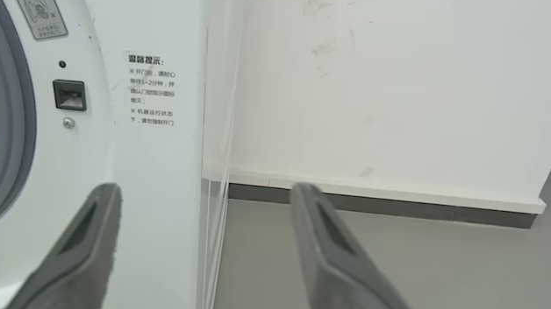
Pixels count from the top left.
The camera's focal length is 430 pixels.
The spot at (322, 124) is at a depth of 0.95 metres.
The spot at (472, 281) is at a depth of 0.89 metres.
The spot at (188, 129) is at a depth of 0.29 metres.
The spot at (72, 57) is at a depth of 0.28 metres.
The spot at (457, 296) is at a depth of 0.85 metres.
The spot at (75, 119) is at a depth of 0.30 metres.
